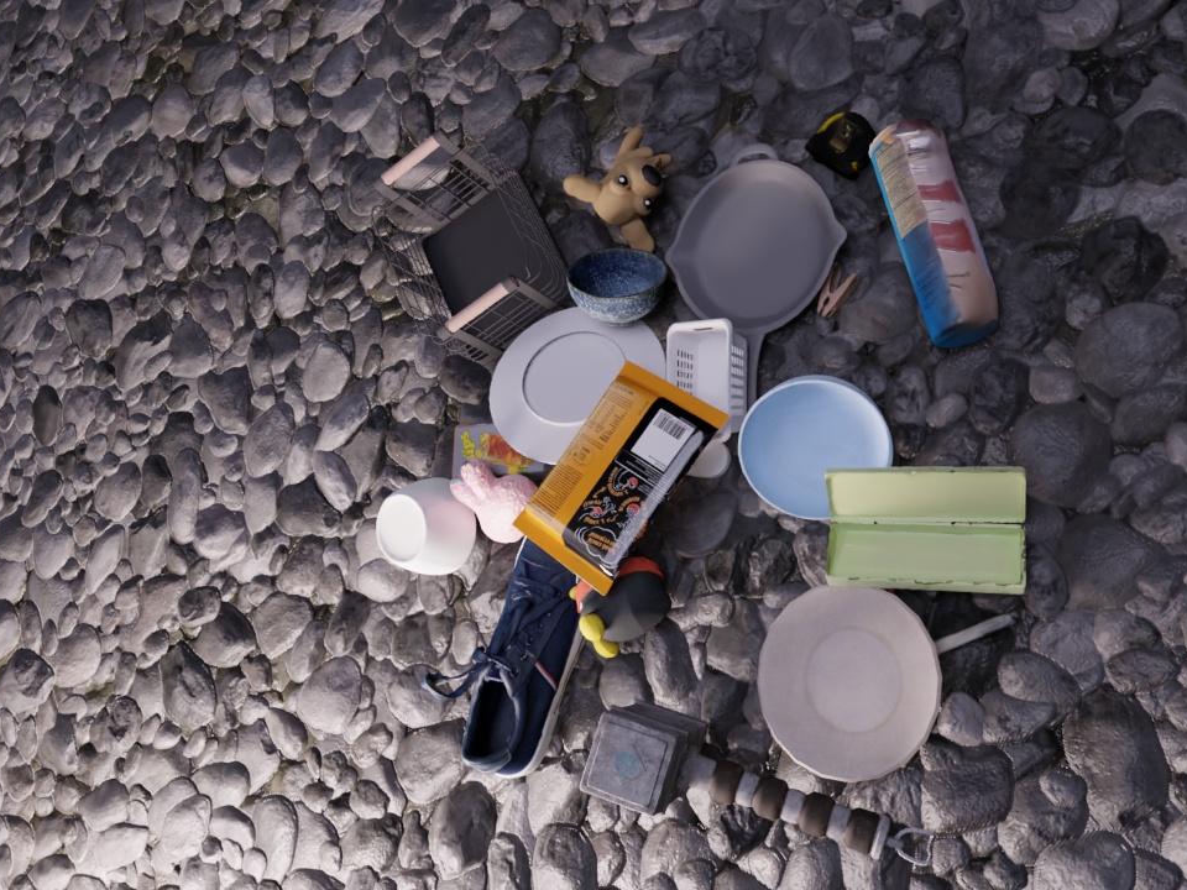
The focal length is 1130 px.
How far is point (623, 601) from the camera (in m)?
1.153
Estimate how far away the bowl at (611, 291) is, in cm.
128.5
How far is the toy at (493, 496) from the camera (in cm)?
128.0
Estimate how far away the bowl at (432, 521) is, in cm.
132.0
